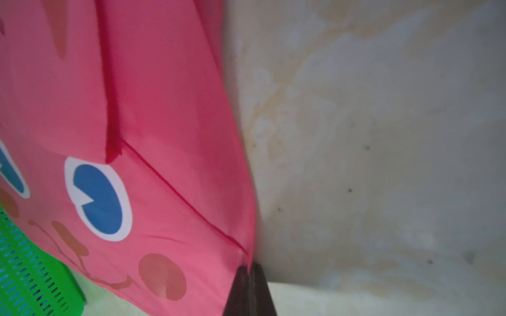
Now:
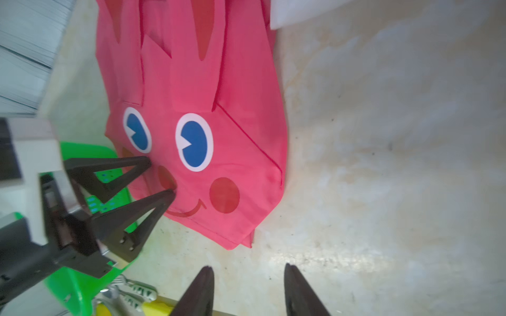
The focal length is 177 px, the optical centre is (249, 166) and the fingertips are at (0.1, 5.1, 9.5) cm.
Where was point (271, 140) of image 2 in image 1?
[229, 211]
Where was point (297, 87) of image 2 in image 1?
[277, 119]
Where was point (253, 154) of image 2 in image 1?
[199, 229]
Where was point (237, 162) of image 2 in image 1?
[174, 238]
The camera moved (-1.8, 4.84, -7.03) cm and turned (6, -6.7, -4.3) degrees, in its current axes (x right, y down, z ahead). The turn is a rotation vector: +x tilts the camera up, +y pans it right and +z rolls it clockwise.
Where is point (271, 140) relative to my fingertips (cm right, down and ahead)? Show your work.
In image 1: (229, 211)
Lens distortion: small
Corrected for the turn = (229, 211) rotated by (-6, 6.7, 4.3) degrees = (245, 230)
Disparity in y = 230 - 140 = 90 px
Pixels from centre = 230 - 166 = 64 px
Depth = (focal length × move down - pixels from centre × move ahead) / disparity = (177 × 4.84 - 64 × (-7.03)) / 90 = (856.68 - (-449.92)) / 90 = 1306.6 / 90 = 14.5 cm
Right of the camera = (x - centre x) × depth / focal length = (271 - 249) × 14.5 / 177 = 1.8 cm
Down from the camera = (y - centre y) × depth / focal length = (140 - 166) × 14.5 / 177 = -2.1 cm
From the fingertips = (right, down, depth) - fingertips = (1.8, -2.1, 14.5) - (0.1, 5.1, 9.5) = (1.7, -7.2, 5.0) cm
Would the fingertips close on that exact spot? no
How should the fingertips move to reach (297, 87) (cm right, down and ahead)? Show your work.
In image 1: (277, 119)
Lens distortion: small
Corrected for the turn = (277, 119) rotated by (-6, 6.7, 4.3) degrees = (301, 140)
Disparity in y = 140 - 87 = 53 px
Pixels from centre = 140 - 166 = -26 px
Depth = (focal length × move down - pixels from centre × move ahead) / disparity = (177 × 4.84 - (-26) × (-7.03)) / 53 = (856.68 - 182.78) / 53 = 673.9 / 53 = 12.7 cm
Right of the camera ≈ 3.4 cm
Down from the camera ≈ -5.3 cm
From the fingertips = (right, down, depth) - fingertips = (3.4, -5.3, 12.7) - (0.1, 5.1, 9.5) = (3.3, -10.4, 3.2) cm
Would the fingertips close on that exact spot? no
